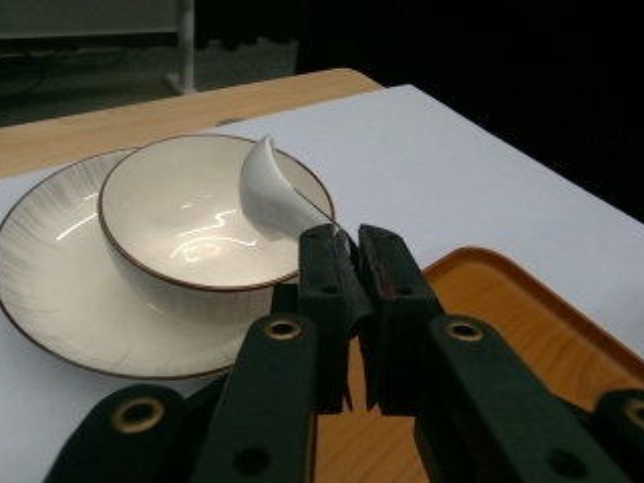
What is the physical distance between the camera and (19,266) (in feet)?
0.725

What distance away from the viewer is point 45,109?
147.2cm

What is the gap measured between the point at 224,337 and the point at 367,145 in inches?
10.36

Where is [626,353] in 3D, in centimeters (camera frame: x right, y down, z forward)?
(19.5, 7.2, 28.6)

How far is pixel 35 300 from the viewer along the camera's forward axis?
216 millimetres

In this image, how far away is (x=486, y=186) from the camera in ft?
1.394

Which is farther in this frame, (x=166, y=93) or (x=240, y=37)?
(x=240, y=37)

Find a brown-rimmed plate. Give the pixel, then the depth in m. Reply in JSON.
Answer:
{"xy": [37, 280], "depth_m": 0.226}

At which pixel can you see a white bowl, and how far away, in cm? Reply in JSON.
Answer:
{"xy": [180, 216], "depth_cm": 24.9}

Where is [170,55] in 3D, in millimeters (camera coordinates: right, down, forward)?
(-706, -864, 1991)

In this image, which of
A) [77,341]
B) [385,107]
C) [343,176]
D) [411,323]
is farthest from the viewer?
[385,107]

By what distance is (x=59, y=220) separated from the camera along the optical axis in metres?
0.256

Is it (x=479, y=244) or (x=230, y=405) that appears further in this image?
(x=479, y=244)

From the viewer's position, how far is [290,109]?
494 millimetres

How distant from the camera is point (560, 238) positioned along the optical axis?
0.389 meters

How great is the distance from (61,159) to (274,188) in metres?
0.273

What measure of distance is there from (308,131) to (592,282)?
0.906 feet

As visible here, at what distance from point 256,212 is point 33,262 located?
145 mm

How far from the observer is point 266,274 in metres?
0.238
